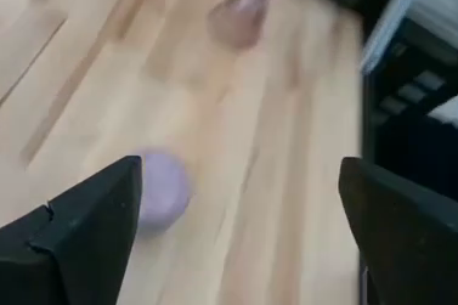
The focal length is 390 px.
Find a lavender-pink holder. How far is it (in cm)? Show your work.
Position in the image: (162, 185)
Edges: (164, 151), (164, 231)
Size in pixels = 231 - 151 = 80 px
True size ≈ 6.1 cm
Depth = focal length · true size / size in pixels = 390 · 6.1 / 80 = 29.7 cm
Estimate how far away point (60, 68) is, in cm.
36.0
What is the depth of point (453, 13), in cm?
75.5
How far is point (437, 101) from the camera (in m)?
0.70
